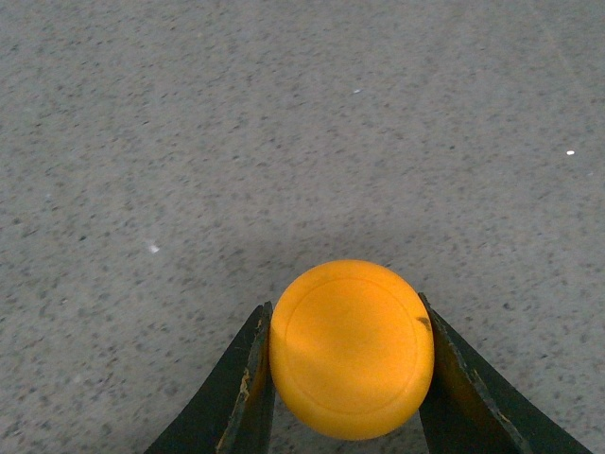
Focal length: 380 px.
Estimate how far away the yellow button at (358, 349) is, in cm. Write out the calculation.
Physical size ≈ 3.5 cm
Edge pixels: (269, 349), (433, 349)
Size in pixels = 433 − 269 = 164 px
Depth = focal length × physical size ÷ size in pixels = 380 × 3.5 ÷ 164 = 8.1 cm
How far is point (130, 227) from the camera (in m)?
0.173
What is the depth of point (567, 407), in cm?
15.2
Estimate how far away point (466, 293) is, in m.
0.170
